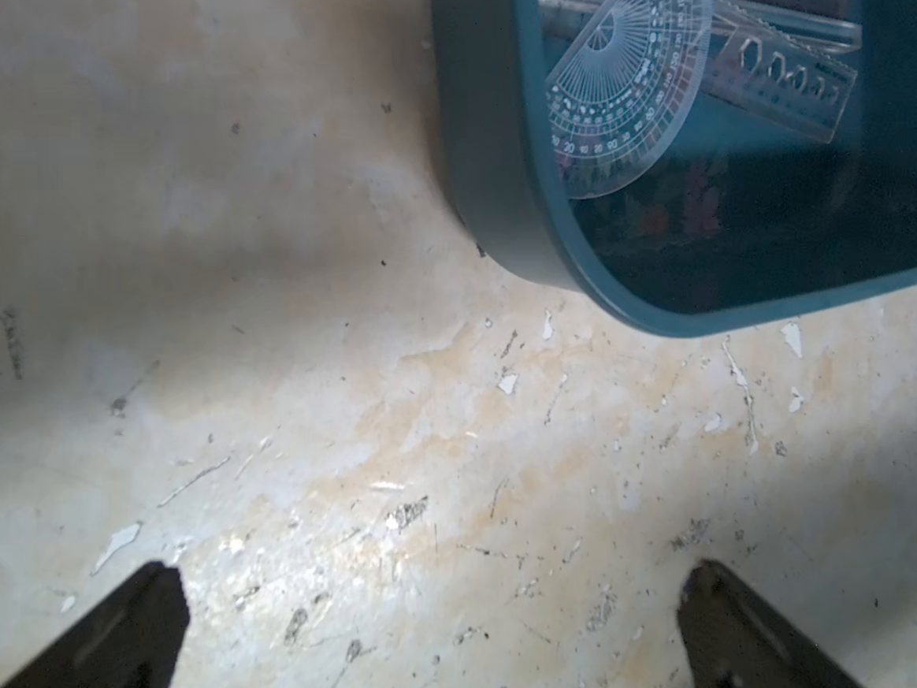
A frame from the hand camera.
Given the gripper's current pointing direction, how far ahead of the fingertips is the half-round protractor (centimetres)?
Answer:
14.0 cm
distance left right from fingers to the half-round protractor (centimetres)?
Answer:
Right 6.5 cm
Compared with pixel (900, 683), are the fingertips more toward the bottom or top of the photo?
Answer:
Top
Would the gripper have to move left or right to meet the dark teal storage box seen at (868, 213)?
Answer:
Right
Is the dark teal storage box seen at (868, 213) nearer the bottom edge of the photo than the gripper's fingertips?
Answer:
No
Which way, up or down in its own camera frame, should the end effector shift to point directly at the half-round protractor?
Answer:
Up
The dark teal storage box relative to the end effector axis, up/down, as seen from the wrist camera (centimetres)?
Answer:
Up 0.5 cm
